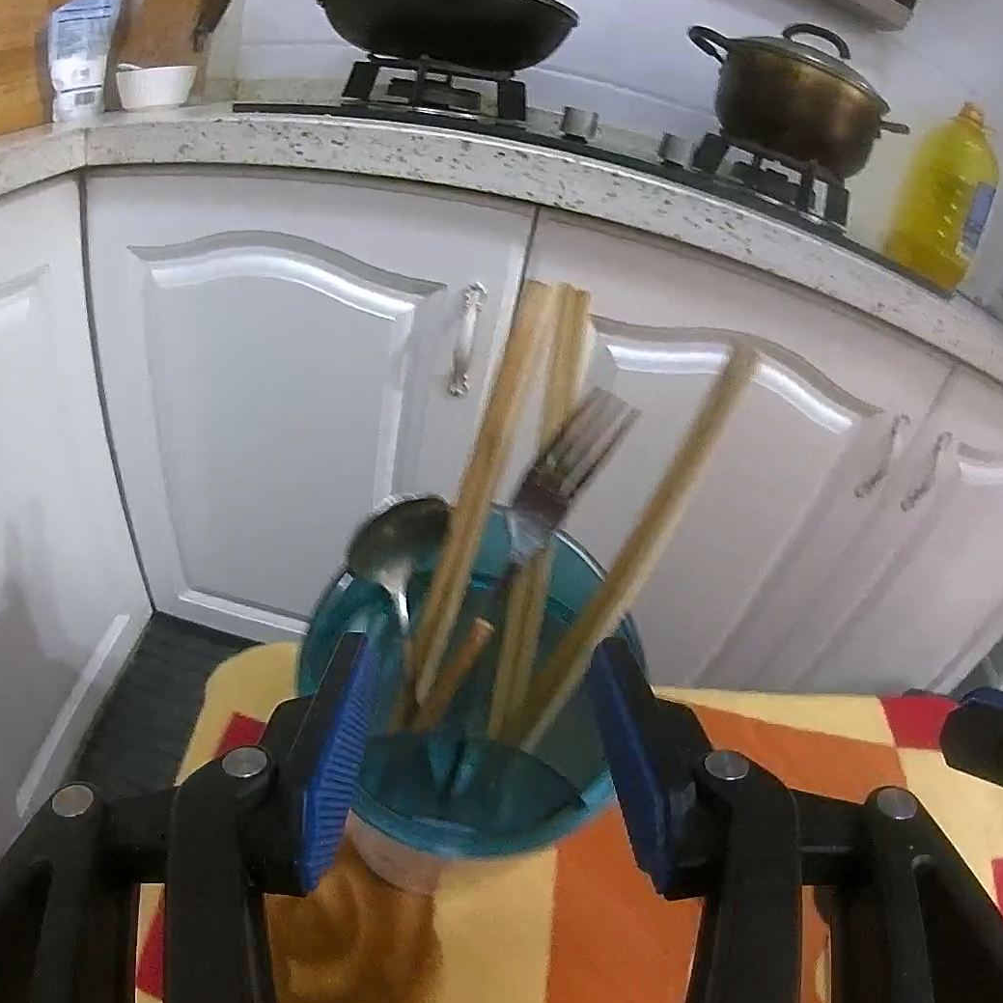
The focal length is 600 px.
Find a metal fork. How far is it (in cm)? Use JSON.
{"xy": [583, 444], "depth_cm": 20.3}
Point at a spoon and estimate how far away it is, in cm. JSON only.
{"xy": [405, 531], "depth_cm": 19.9}
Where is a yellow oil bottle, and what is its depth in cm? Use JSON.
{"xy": [921, 231], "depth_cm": 72.2}
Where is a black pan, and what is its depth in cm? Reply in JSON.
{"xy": [449, 13], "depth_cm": 46.8}
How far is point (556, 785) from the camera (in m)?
0.192
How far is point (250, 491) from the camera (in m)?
0.655
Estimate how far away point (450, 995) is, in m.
0.197
